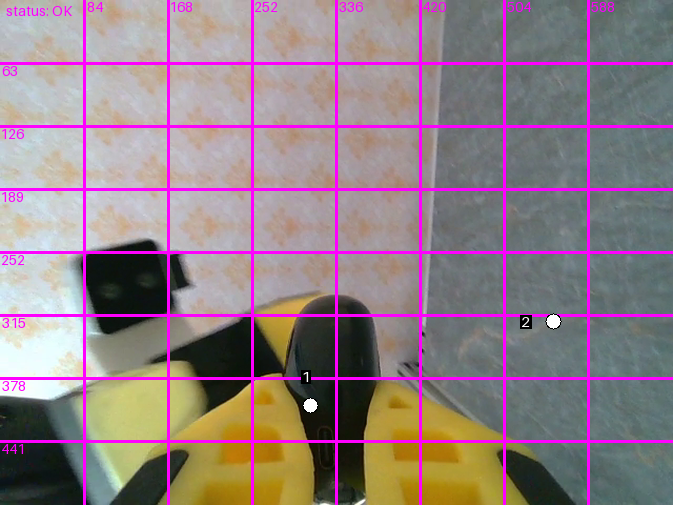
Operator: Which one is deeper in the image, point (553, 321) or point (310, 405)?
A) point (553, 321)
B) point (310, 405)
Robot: A
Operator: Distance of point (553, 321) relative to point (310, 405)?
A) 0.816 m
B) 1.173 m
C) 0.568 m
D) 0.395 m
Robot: D
